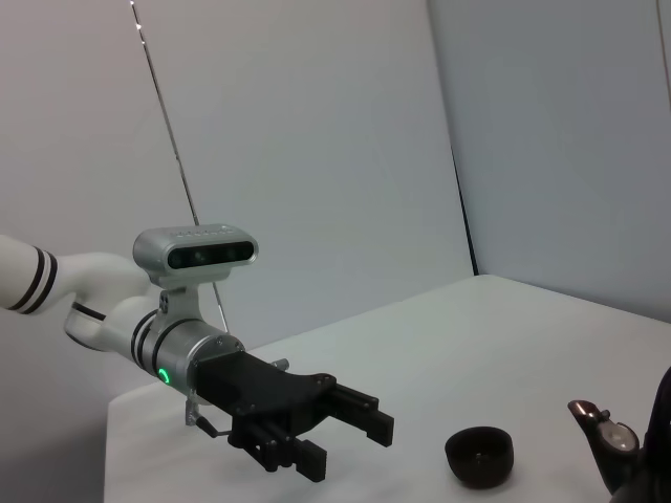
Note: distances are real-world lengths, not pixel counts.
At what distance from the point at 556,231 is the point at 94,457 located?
26.86 inches

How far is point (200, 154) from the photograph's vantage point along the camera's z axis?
846 mm

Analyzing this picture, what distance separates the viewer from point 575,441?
515mm

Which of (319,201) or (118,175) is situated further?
(319,201)

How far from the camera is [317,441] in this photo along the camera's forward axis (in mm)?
606

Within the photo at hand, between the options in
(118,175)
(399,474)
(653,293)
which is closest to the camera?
(399,474)

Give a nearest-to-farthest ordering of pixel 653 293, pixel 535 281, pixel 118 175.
pixel 653 293, pixel 118 175, pixel 535 281

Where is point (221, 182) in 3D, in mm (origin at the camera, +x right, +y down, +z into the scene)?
(-164, -95, 862)

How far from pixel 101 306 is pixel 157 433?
18.1 centimetres

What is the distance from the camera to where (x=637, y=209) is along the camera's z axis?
0.70 m

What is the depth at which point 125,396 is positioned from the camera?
0.84m

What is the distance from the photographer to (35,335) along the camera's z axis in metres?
0.81

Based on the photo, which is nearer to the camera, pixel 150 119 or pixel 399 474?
pixel 399 474

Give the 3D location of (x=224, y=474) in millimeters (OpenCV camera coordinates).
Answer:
(-108, 204, 587)

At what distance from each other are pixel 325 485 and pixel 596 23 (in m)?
0.54

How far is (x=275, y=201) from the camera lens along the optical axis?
35.15 inches

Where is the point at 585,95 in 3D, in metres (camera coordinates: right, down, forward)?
(0.272, -0.176, 0.718)

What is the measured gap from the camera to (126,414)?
785mm

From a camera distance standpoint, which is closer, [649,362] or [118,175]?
[649,362]

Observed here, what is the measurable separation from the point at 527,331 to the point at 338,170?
1.152 ft

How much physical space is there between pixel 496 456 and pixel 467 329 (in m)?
0.33

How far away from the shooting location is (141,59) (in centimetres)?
80.2

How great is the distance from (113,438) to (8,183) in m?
0.33
